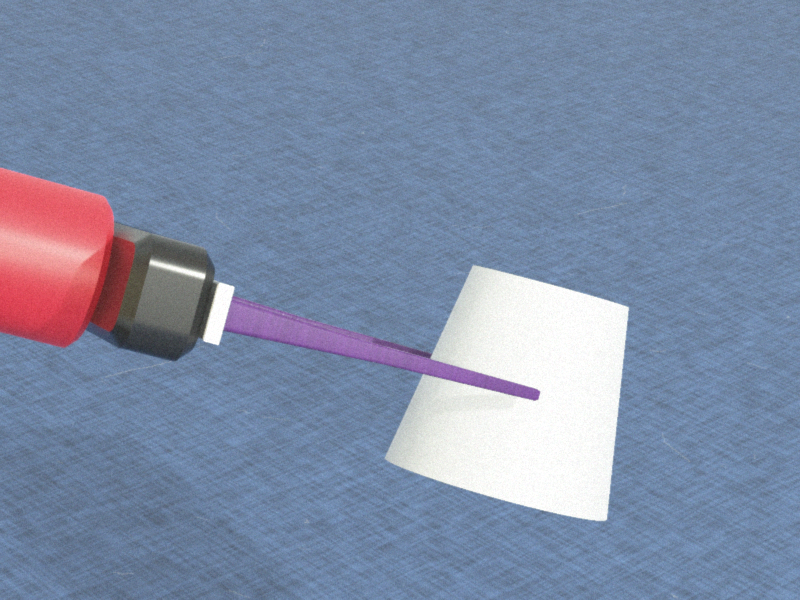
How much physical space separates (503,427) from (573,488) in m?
0.035

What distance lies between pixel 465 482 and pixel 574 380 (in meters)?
0.055

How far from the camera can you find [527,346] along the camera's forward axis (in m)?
0.805

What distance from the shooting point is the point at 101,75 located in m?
1.613

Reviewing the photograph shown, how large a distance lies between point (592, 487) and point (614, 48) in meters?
0.950

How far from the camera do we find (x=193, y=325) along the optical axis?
73.1cm

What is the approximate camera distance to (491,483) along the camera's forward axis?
31.38 inches

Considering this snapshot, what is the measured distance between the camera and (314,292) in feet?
4.237

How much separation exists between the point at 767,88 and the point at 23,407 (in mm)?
721

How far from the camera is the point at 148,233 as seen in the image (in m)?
0.734

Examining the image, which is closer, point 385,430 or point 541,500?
point 541,500

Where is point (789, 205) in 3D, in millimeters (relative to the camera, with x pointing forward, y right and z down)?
(1446, 254, -62)

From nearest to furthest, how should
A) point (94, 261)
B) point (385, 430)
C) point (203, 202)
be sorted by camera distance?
point (94, 261) → point (385, 430) → point (203, 202)

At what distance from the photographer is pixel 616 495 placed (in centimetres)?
109.3

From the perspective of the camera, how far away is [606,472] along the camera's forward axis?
0.824 metres

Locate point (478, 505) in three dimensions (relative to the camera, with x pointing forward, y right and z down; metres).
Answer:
(1.078, 0.038, 0.100)

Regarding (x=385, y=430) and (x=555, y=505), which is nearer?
(x=555, y=505)

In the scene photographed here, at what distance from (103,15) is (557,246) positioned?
1.744ft

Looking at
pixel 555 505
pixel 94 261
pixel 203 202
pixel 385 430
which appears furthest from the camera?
pixel 203 202

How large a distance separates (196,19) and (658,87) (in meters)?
0.370

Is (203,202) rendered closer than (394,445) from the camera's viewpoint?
No

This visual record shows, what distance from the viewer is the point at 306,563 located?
1.023m

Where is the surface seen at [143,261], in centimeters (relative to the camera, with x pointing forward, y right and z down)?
(72.4, -8.4, -1.3)
